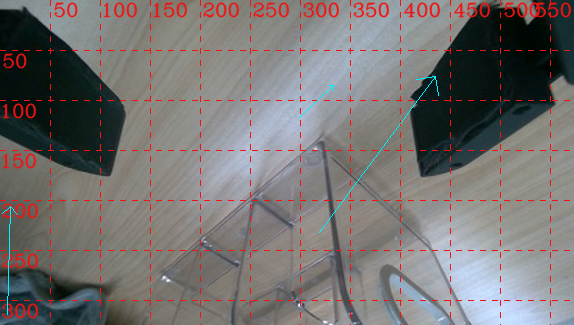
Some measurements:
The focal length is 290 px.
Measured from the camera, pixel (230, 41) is 7 inches away.
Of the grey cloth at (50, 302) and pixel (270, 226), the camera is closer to pixel (270, 226).
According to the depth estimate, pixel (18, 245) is 12 inches from the camera.
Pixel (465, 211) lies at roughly 10 inches from the camera.
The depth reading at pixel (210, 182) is 10 inches.
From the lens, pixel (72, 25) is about 7 inches away.
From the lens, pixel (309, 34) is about 7 inches away.
